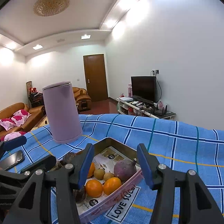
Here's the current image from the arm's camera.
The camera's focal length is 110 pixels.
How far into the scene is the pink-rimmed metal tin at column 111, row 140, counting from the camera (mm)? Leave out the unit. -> 305
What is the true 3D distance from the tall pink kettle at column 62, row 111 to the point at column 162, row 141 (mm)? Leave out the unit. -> 351
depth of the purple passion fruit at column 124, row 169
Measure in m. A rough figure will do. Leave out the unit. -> 0.19
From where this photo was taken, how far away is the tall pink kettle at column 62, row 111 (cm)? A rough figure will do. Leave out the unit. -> 35
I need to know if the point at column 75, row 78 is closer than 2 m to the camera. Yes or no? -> No
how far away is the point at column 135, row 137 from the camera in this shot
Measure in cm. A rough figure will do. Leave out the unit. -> 33
